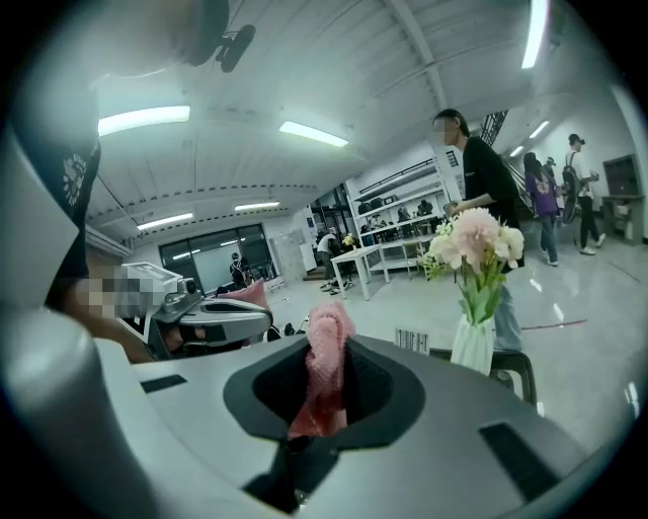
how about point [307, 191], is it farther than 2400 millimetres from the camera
yes
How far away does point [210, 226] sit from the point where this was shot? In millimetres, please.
4007 millimetres
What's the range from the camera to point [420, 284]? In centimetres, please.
217.8 centimetres
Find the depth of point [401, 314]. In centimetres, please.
162.2 centimetres
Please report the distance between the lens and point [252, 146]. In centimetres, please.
192.5 centimetres
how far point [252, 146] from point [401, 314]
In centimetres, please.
317.7 centimetres
